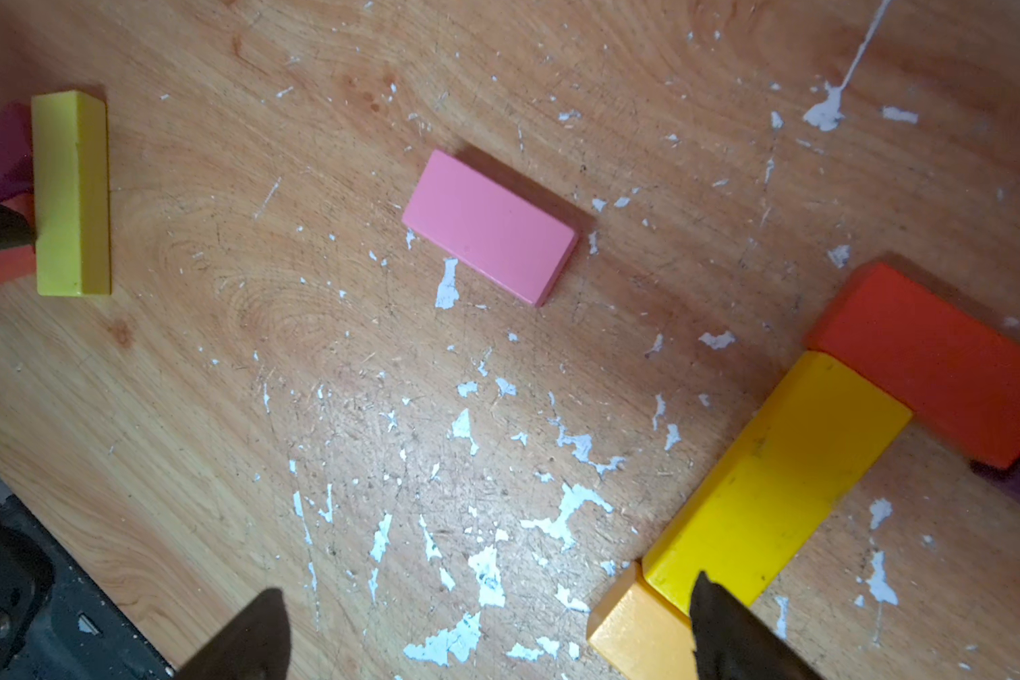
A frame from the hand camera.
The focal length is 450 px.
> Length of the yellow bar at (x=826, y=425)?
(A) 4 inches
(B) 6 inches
A
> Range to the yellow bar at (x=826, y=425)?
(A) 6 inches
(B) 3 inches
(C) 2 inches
A
